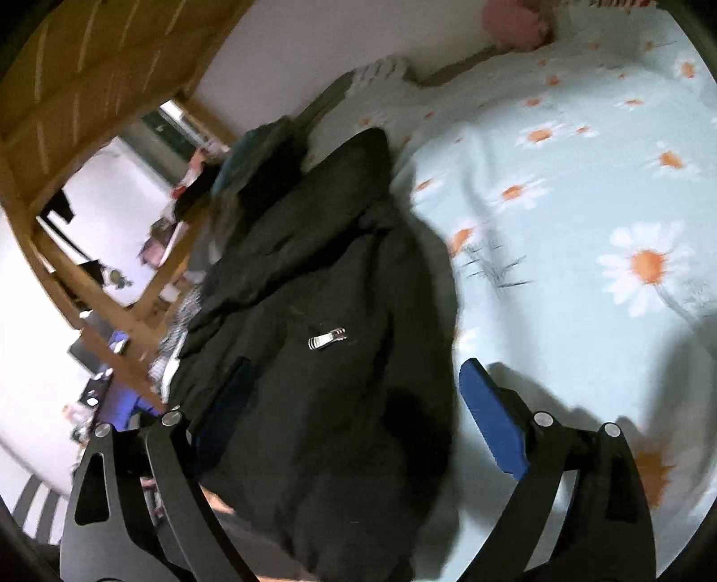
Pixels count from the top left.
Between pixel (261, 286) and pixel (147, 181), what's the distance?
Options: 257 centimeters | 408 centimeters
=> 257 centimeters
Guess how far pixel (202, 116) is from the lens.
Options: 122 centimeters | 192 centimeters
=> 122 centimeters
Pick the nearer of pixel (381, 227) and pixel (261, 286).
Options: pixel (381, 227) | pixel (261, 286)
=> pixel (381, 227)
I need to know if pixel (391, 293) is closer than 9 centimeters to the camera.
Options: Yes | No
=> No
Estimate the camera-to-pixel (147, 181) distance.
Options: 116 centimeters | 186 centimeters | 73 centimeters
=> 186 centimeters
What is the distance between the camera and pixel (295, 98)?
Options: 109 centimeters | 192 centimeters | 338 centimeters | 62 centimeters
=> 109 centimeters
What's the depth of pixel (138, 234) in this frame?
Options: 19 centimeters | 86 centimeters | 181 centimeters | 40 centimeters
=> 181 centimeters
